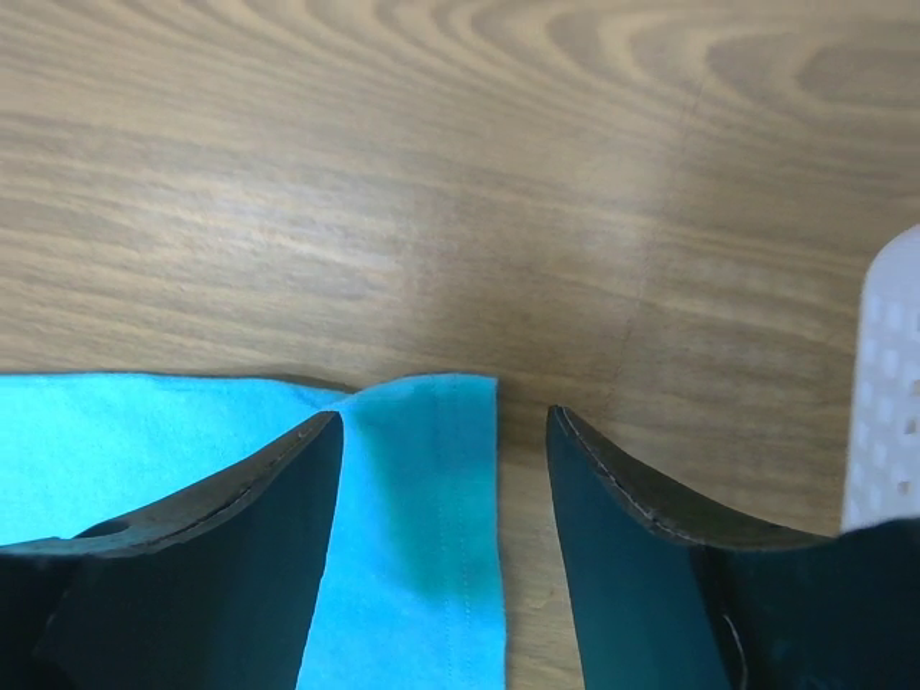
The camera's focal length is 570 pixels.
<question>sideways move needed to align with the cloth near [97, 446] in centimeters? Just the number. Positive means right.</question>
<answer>-11.8</answer>
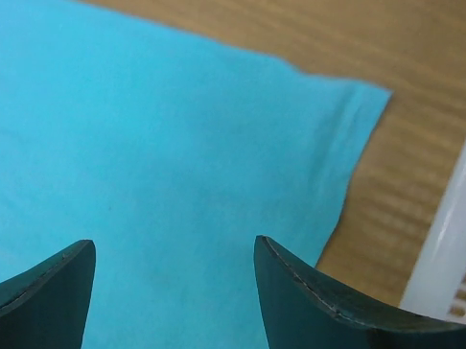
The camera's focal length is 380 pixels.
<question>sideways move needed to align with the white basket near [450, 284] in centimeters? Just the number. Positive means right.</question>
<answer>10.2</answer>
